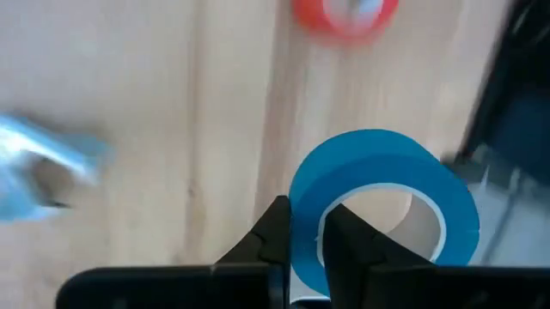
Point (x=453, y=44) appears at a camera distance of 7.9in.
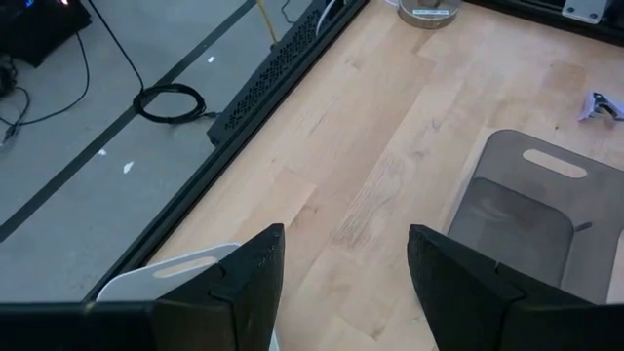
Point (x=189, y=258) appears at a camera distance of 10.9in.
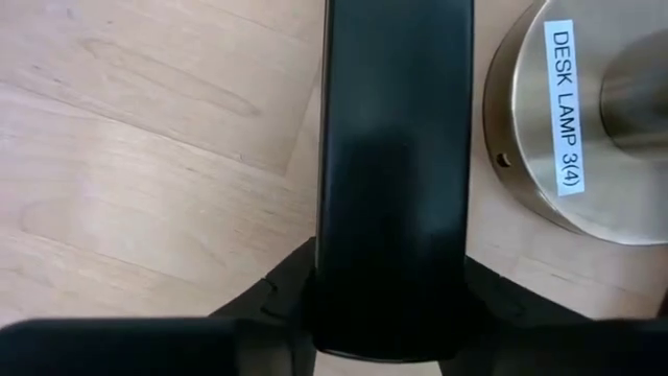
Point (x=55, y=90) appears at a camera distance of 4.6in.
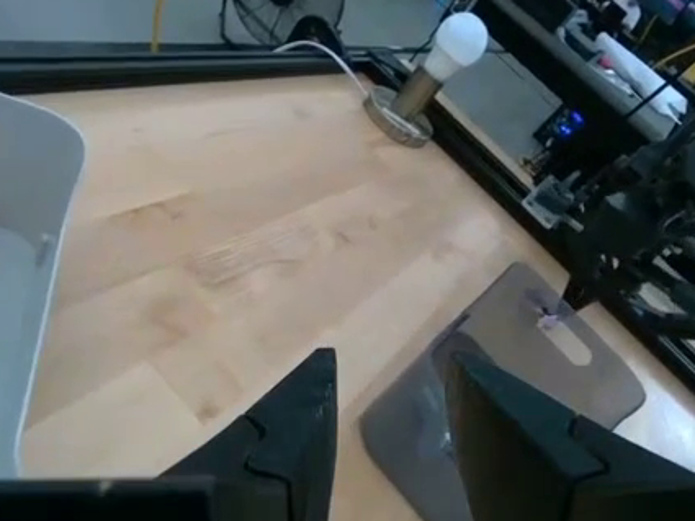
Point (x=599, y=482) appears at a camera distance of 2.2in.
